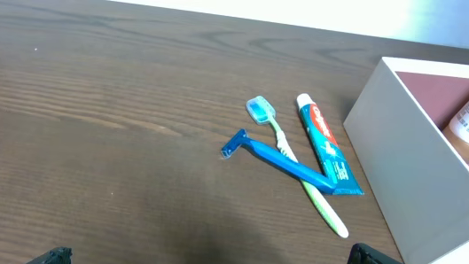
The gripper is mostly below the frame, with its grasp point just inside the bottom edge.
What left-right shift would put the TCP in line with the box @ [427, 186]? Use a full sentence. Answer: The horizontal offset in the image from the tool tip to the box @ [427, 186] is 0.173m to the right.
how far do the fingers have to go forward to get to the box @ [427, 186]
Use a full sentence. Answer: Counting only the direction the gripper points, the box @ [427, 186] is ahead of the jaw tips by 0.119m.
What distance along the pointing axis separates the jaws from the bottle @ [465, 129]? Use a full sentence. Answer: Along the gripper's pointing direction, the bottle @ [465, 129] lies ahead of the fingertips by 0.222m.
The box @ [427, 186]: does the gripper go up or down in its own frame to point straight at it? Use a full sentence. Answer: For pointing at the box @ [427, 186], the required vertical shift in the tool frame is down.
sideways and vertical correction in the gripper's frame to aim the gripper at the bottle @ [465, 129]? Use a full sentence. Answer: To center the bottle @ [465, 129] on the tool axis, the gripper moves 0.282m to the right and 0.034m down.
